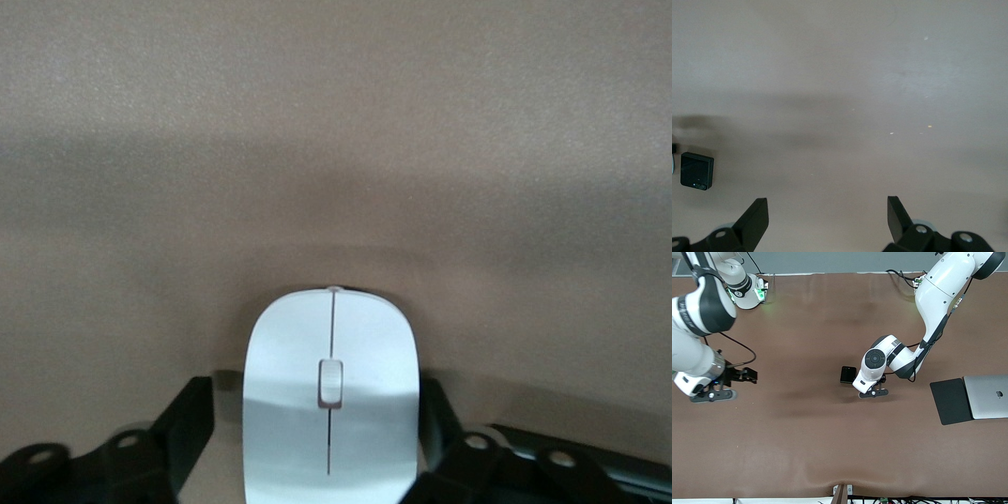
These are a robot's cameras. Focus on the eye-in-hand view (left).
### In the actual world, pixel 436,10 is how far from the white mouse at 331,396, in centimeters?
around 12.1 centimeters

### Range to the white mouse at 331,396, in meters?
around 0.129 meters

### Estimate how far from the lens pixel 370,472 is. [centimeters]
around 13.1 centimeters

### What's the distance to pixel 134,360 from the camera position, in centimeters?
around 15.3 centimeters

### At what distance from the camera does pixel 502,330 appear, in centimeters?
around 14.2 centimeters

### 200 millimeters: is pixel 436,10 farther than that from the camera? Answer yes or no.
no

